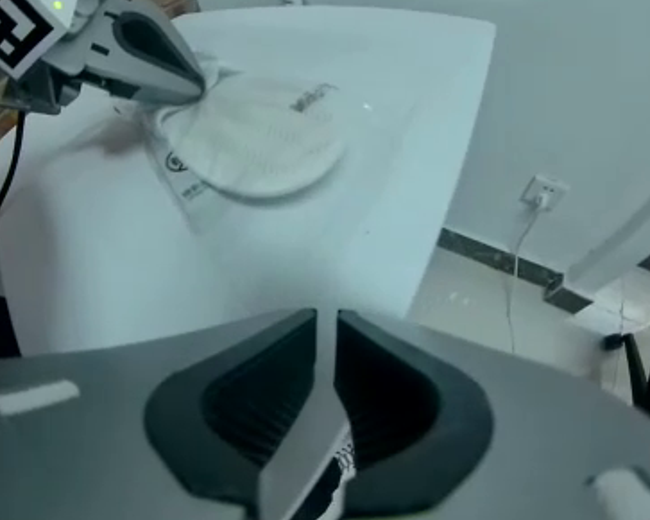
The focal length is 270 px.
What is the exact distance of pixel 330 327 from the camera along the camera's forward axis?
0.470ft

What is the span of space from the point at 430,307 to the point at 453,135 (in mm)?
777

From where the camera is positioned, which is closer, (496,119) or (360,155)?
(360,155)

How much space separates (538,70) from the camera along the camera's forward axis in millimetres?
308

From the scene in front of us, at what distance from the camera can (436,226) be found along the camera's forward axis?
142 mm

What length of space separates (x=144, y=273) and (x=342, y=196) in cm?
13.5

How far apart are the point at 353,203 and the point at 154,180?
0.162 meters

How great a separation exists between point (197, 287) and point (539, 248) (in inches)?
33.74

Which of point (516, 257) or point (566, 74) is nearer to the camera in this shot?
point (566, 74)

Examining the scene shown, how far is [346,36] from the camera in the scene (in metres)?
0.267

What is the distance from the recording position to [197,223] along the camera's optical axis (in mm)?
167

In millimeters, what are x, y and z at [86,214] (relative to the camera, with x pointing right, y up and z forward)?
(-206, 26, 190)

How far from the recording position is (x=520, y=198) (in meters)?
0.566

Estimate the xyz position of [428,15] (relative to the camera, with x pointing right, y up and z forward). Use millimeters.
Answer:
(160, 353, 277)

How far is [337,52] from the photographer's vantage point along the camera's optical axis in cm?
24.7

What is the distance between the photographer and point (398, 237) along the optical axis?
144mm

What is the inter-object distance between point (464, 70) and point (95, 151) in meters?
0.403

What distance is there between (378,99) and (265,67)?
0.155 metres

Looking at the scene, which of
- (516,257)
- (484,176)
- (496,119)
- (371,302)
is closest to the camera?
(371,302)

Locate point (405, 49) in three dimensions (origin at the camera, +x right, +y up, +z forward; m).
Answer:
(0.092, 0.230, 0.233)

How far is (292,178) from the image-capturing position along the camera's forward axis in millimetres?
149

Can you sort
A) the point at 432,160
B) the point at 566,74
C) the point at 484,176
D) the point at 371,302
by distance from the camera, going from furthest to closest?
the point at 484,176 > the point at 566,74 > the point at 432,160 > the point at 371,302

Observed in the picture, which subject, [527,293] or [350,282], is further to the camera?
[527,293]
